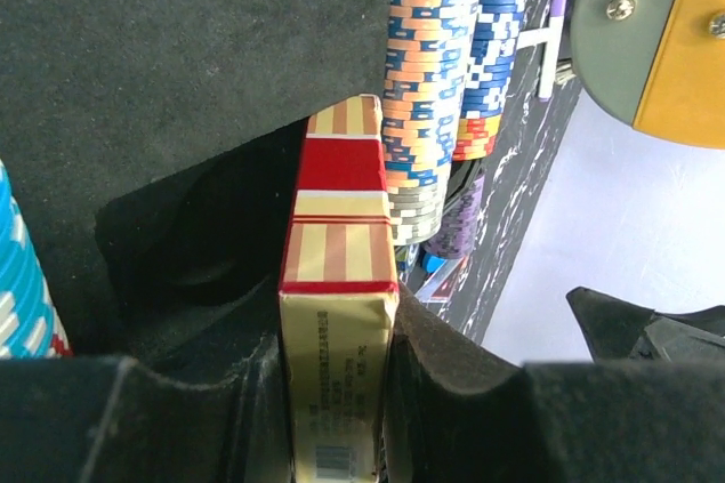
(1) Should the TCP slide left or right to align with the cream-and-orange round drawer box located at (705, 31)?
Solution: It's right for the cream-and-orange round drawer box.
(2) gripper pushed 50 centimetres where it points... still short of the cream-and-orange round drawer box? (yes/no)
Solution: No.
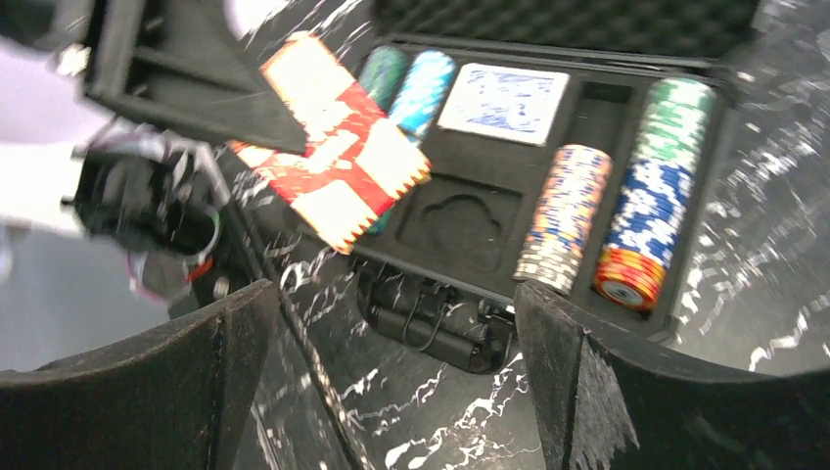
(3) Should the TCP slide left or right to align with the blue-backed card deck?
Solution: It's right for the blue-backed card deck.
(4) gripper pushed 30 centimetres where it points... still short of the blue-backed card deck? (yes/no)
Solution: No.
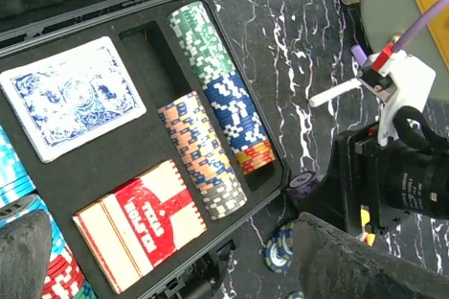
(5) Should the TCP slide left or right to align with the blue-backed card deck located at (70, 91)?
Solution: It's left for the blue-backed card deck located at (70, 91).
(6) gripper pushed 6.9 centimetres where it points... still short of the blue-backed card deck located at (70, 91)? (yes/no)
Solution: Yes.
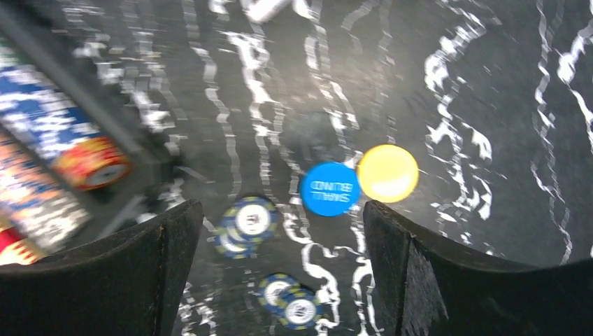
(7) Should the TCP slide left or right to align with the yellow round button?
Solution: It's right for the yellow round button.
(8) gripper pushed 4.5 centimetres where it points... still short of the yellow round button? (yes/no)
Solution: Yes.
